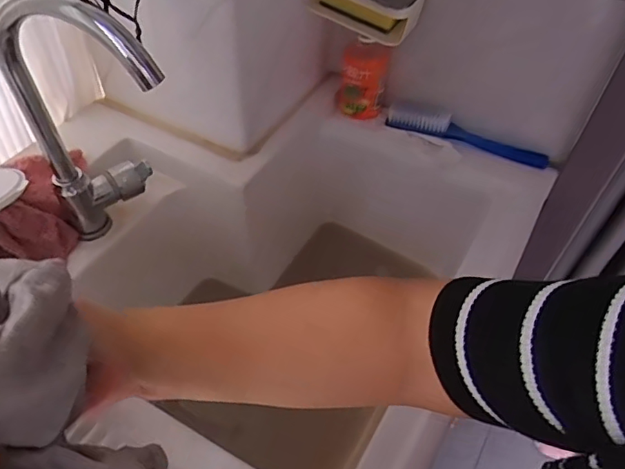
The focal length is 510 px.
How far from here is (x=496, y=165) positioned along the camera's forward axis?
28.72 inches

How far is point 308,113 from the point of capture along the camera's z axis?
782 mm

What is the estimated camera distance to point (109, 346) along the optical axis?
352 mm

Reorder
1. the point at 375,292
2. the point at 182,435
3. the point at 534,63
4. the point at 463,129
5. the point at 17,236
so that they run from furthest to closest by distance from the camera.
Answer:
the point at 463,129 → the point at 534,63 → the point at 17,236 → the point at 182,435 → the point at 375,292

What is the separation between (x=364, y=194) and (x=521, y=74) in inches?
11.51

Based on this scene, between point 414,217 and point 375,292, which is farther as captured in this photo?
point 414,217

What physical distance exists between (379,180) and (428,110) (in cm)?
12.8

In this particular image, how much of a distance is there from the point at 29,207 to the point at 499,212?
61.5 centimetres

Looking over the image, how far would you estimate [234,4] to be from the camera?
2.024 feet

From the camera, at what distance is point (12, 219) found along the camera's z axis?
1.867ft

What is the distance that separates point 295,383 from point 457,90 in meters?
0.53

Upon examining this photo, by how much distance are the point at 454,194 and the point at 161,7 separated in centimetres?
47.4

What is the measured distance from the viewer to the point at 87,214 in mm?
627

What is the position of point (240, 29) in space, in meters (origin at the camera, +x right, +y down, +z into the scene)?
(-0.092, -0.263, 0.658)

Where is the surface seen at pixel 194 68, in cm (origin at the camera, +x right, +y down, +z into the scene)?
(-16.9, -23.8, 73.9)

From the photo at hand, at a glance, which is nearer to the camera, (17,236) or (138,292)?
(17,236)

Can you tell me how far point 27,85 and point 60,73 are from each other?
8.49 inches

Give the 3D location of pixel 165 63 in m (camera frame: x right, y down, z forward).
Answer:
(-0.213, -0.248, 0.743)

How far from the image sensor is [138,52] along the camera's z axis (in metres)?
0.42

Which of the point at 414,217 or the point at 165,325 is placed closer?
the point at 165,325

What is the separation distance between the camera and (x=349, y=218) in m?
0.88

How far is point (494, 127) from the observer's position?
72.8cm

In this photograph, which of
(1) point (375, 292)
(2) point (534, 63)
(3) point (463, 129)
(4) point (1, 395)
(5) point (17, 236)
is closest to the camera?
(4) point (1, 395)
